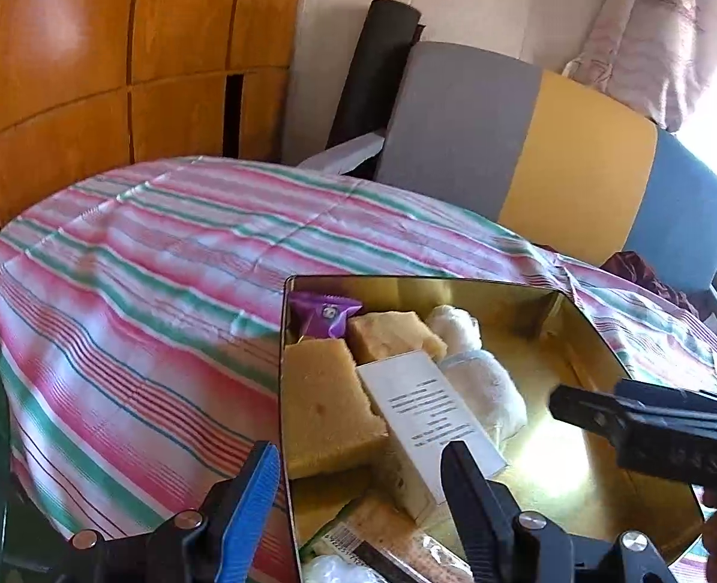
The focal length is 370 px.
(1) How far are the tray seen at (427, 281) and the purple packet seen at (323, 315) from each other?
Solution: 10 centimeters
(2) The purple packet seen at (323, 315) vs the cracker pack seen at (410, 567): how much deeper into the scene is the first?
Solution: 12 centimeters
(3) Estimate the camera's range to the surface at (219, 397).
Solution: 24 centimeters
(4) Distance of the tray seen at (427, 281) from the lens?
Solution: 31 centimeters
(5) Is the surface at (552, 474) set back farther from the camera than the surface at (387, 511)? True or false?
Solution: True
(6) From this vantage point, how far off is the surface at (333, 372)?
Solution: 21 centimeters
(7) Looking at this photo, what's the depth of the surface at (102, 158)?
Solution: 66 centimeters
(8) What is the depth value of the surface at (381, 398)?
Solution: 20 centimeters
